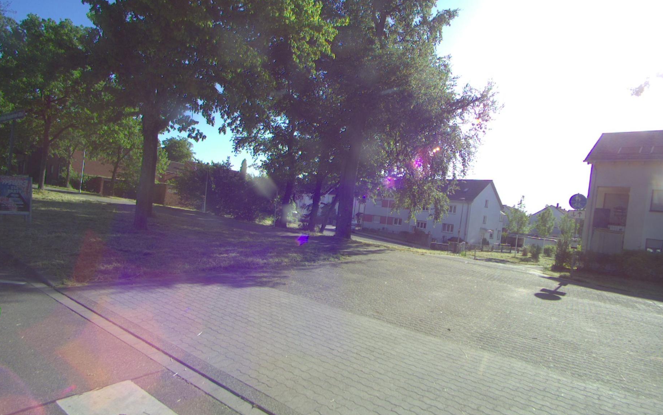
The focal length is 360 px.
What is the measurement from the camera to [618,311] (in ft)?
26.5

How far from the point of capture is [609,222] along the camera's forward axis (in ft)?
81.0

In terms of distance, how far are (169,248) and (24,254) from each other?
8.82 ft

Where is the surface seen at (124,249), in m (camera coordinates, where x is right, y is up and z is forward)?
(-4.40, -0.86, 7.60)

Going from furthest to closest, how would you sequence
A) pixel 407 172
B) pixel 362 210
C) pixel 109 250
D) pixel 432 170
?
pixel 362 210 → pixel 407 172 → pixel 432 170 → pixel 109 250

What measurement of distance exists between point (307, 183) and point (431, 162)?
1603 cm

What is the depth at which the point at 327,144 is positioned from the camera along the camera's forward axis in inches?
756

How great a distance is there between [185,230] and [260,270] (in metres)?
5.69

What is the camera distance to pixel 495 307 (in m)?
7.05

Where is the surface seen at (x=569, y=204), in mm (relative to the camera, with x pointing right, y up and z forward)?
(9113, 106, 13595)

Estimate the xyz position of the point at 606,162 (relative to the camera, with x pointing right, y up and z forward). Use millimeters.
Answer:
(17793, 2800, 23012)

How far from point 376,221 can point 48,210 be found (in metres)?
50.8

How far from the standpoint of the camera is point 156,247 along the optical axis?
322 inches

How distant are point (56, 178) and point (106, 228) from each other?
47.6 meters

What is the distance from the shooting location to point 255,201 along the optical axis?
30945mm

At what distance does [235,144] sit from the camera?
89.3 ft

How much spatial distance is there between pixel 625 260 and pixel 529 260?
18.6 m

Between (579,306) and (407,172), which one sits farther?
(407,172)

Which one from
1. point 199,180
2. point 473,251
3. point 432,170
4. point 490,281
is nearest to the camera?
point 490,281

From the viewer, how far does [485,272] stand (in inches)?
495

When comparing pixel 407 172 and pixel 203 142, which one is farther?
pixel 407 172

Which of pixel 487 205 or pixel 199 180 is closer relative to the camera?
pixel 199 180

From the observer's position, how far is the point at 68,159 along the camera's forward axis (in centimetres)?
3991
